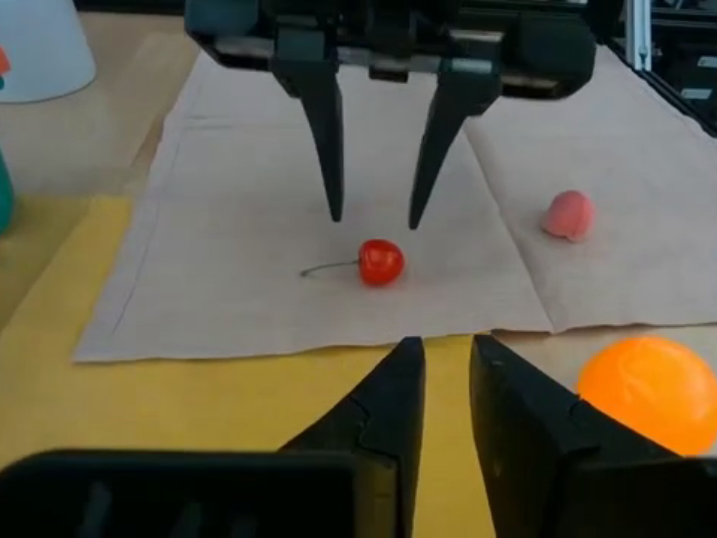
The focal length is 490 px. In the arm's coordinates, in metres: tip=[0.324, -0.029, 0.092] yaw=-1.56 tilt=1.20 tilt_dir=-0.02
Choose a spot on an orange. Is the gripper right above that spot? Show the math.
Orange: pixel (649, 383)
Spot straight below the gripper: (409, 531)
Gap right in the image ~ 0.086 m
Gap up in the image ~ 0.039 m
Image right, in the arm's axes = (cos(yaw), sin(yaw)) = (cos(-1.56), sin(-1.56)) = (0.011, -1.000)
Image up, in the arm's axes = (-sin(yaw), cos(yaw)) = (1.000, 0.011)
Move = gap right * image right + gap up * image up = 0.086 * (0.011, -1.000) + 0.039 * (1.000, 0.011) = (0.040, -0.086) m
New position = tip + move = (0.324, -0.029) + (0.040, -0.086) = (0.364, -0.115) m
Distance to move = sqrt(0.040**2 + (-0.086)**2) = 0.095 m
Lined up (within 0.02 m)? 0.095 >= 0.02, so no
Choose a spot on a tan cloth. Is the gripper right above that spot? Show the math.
Tan cloth: pixel (208, 296)
Spot straight below the gripper: (409, 531)
Gap right in the image ~ -0.103 m
Gap up in the image ~ 0.107 m
Image right, in the arm's axes = (cos(yaw), sin(yaw)) = (cos(-1.56), sin(-1.56)) = (0.011, -1.000)
Image up, in the arm's axes = (-sin(yaw), cos(yaw)) = (1.000, 0.011)
Move = gap right * image right + gap up * image up = -0.103 * (0.011, -1.000) + 0.107 * (1.000, 0.011) = (0.106, 0.104) m
New position = tip + move = (0.324, -0.029) + (0.106, 0.104) = (0.430, 0.075) m
Distance to move = sqrt(0.106**2 + 0.104**2) = 0.148 m
Lined up (within 0.02 m)? 0.148 >= 0.02, so no
